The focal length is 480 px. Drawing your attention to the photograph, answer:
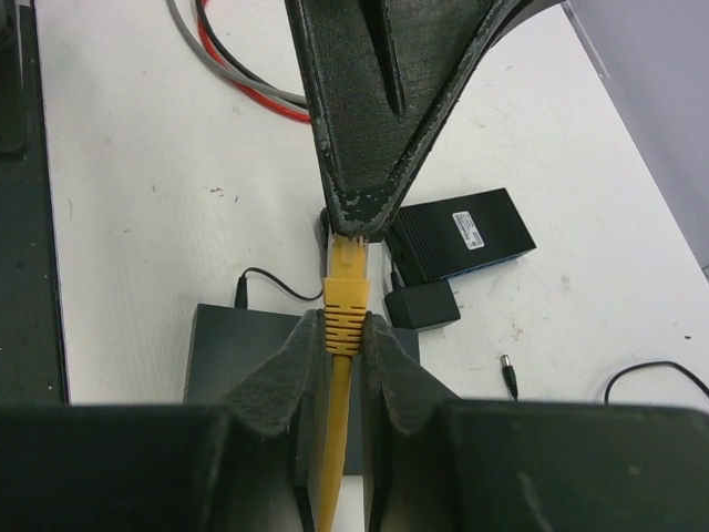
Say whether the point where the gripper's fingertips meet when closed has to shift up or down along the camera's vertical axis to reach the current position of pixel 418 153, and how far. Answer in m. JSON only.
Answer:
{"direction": "up", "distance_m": 0.048}

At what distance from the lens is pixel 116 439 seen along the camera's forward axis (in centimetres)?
3.2

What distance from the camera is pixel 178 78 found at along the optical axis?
0.392 m

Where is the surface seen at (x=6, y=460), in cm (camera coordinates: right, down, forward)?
(-2.3, 1.3, 3.1)

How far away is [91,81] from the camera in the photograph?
357mm

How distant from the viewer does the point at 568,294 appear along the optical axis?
0.484m

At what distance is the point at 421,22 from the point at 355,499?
289 millimetres

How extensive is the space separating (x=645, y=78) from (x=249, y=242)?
652 millimetres

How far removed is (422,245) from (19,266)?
280mm

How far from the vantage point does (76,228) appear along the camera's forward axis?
310mm

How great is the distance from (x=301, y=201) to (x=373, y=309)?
0.106 metres

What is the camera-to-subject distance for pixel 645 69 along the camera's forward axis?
690 millimetres

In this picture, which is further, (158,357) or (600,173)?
(600,173)

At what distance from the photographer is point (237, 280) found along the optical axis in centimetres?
34.1

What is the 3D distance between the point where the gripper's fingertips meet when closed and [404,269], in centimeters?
25.0

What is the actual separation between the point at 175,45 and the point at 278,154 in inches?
5.05

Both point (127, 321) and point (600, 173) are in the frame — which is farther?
point (600, 173)

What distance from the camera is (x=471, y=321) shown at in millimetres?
416

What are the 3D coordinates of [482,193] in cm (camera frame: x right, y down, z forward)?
(12.0, -6.8, 45.1)

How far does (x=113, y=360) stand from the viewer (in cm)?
28.8

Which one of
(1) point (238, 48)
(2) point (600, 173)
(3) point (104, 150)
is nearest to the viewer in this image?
(3) point (104, 150)

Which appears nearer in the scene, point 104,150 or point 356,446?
point 356,446

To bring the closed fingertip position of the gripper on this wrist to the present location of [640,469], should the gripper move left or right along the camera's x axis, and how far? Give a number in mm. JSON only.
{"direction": "right", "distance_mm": 22}

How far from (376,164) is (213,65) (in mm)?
338

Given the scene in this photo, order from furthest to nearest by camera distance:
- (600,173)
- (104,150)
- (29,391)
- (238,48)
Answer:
(600,173), (238,48), (104,150), (29,391)

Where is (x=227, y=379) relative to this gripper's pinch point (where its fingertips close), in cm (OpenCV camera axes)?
(-7.3, 5.0, 13.9)

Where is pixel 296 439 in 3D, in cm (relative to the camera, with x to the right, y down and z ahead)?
(-0.8, 2.3, 6.3)
